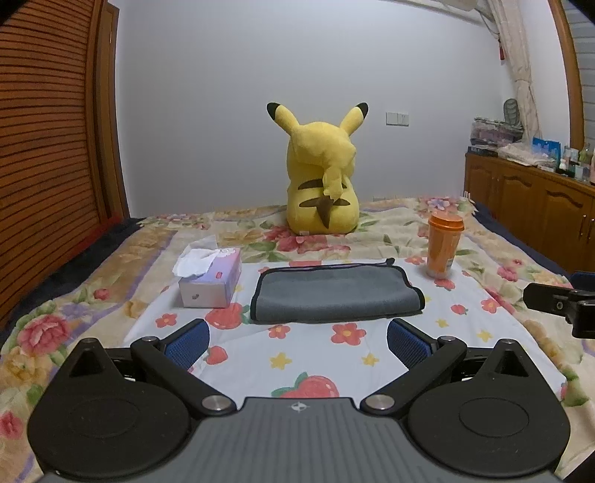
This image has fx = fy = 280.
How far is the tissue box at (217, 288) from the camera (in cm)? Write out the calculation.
True size: about 7.4 cm
Edge pixels: (208, 270), (226, 307)
Apparent size = sqrt((226 - 208)^2 + (307 - 270)^2) = 41 px
Depth = focal length * true size / apparent size = 280 * 7.4 / 41 = 50.5 cm
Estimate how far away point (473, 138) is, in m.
1.63
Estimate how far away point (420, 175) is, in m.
1.82
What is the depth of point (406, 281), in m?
0.53
